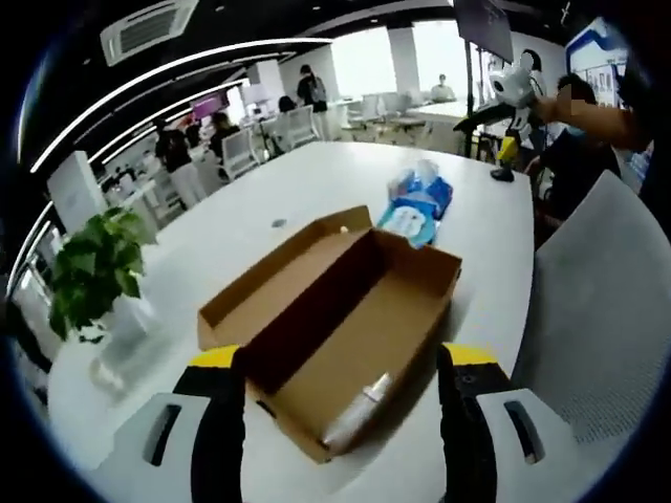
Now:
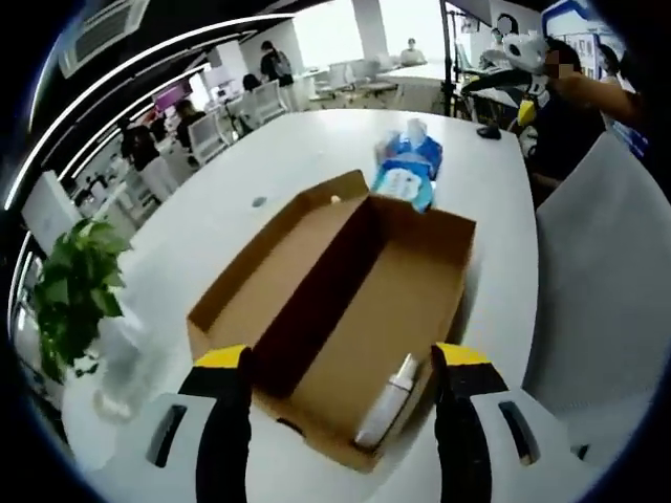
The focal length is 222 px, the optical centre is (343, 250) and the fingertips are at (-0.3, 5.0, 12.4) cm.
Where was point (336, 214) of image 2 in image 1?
[341, 242]
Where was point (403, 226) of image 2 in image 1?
[400, 259]
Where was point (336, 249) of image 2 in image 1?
[332, 274]
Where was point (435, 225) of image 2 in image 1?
[426, 260]
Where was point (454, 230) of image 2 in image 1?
[441, 265]
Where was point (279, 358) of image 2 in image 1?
[272, 357]
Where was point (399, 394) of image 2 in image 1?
[370, 405]
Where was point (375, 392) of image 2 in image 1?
[349, 401]
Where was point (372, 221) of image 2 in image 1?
[373, 252]
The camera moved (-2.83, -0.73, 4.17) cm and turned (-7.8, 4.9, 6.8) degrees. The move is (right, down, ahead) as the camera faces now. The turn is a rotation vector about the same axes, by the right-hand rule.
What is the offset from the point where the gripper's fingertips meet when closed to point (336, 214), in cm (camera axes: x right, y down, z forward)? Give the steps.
Match in image 1: (341, 242)
Lens distortion: small
With the camera's turn undone = (341, 242) rotated by (7.8, -4.9, -6.8) degrees = (319, 213)
Parallax in x = 319 - 336 = -17 px
Pixels from centre = 319 - 343 = -24 px
Depth = (focal length · move right - pixels from centre · move ahead) / parallax = (222 · (-2.83) - (-24) · 4.17) / (-17) = (-628.26 - (-100.08)) / (-17) = -528.18 / (-17) = 31.1 cm
Right of the camera = (x - centre x) · depth / focal length = (336 - 343) · 31.1 / 222 = -1.0 cm
Down from the camera = (y - centre y) · depth / focal length = (214 - 250) · 31.1 / 222 = -5.0 cm
Offset = (right, down, depth) - fingertips = (-1.0, -5.0, 31.1) - (-0.3, 5.0, 12.4) = (-0.7, -10.0, 18.7) cm
Between the fingers? no
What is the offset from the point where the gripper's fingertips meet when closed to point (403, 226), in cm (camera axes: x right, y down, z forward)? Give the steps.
Match in image 1: (400, 259)
Lens distortion: small
With the camera's turn undone = (400, 259) rotated by (7.8, -4.9, -6.8) degrees = (379, 223)
Parallax in x = 379 - 403 = -24 px
Pixels from centre = 379 - 343 = 36 px
Depth = (focal length · move right - pixels from centre · move ahead) / parallax = (222 · (-2.83) - 36 · 4.17) / (-24) = (-628.26 - 150.12) / (-24) = -778.38 / (-24) = 32.4 cm
Right of the camera ≈ 9.0 cm
Down from the camera ≈ -3.5 cm
Offset = (right, down, depth) - fingertips = (9.0, -3.5, 32.4) - (-0.3, 5.0, 12.4) = (9.3, -8.5, 20.0) cm
Between the fingers? no
